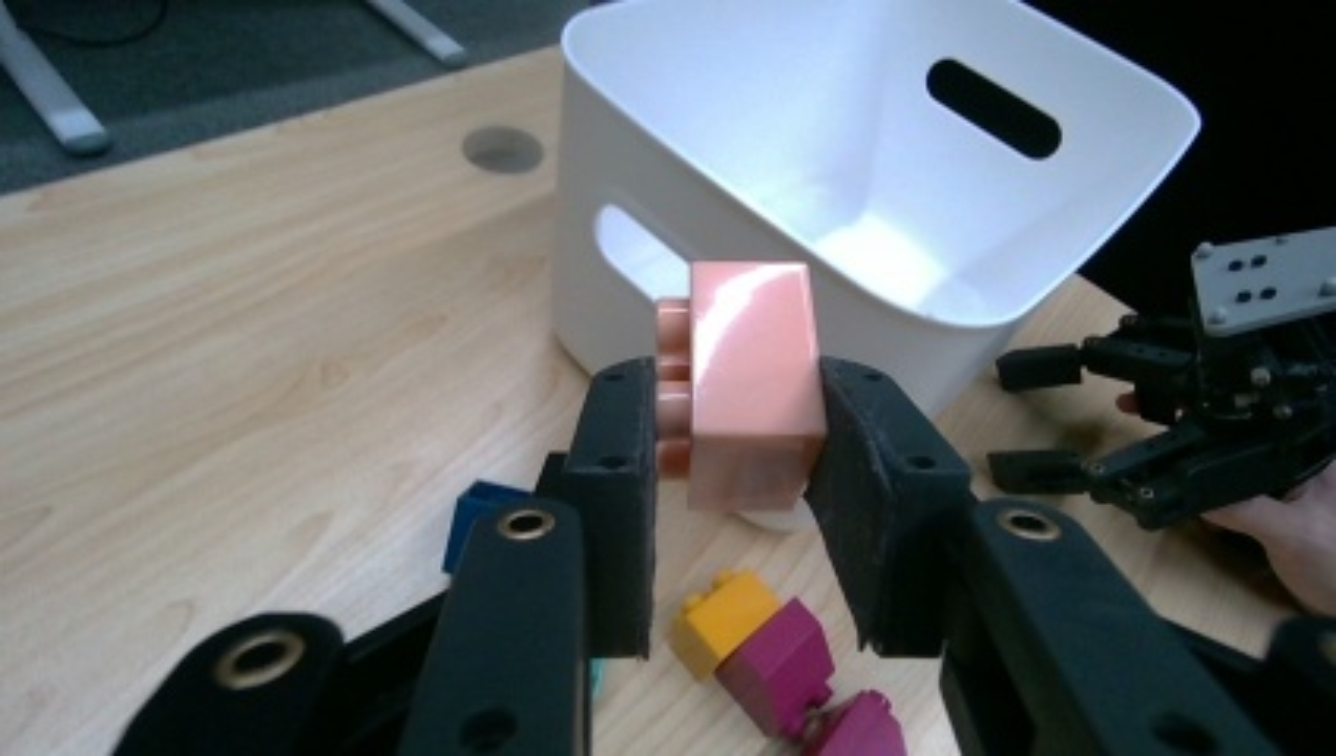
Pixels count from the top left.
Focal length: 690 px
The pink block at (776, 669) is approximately 0.040 m in width.
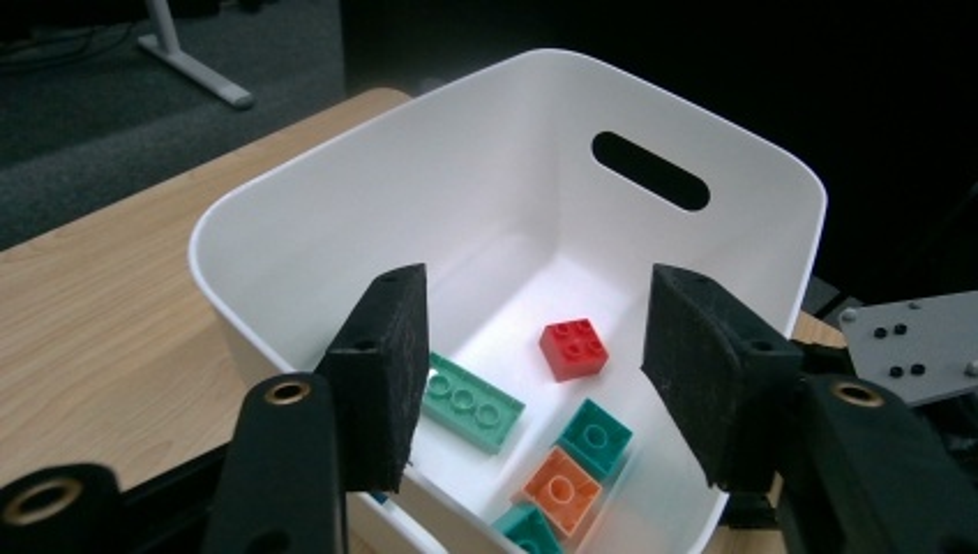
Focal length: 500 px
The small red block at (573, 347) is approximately 0.035 m in width.
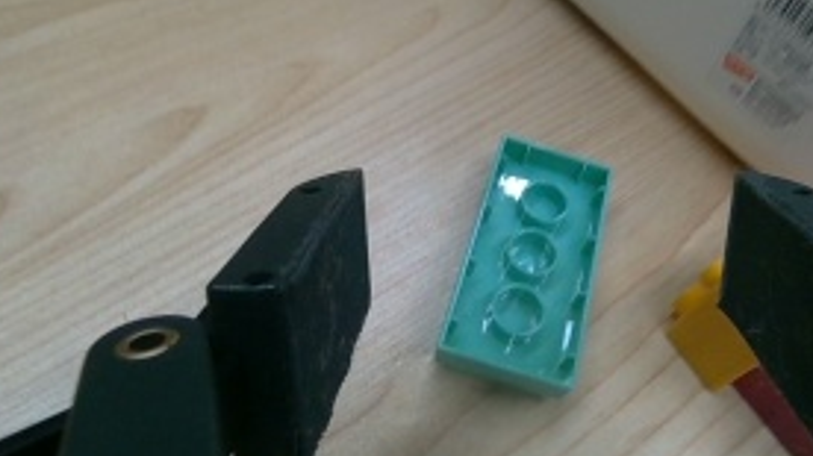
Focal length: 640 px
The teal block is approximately 0.031 m in width.
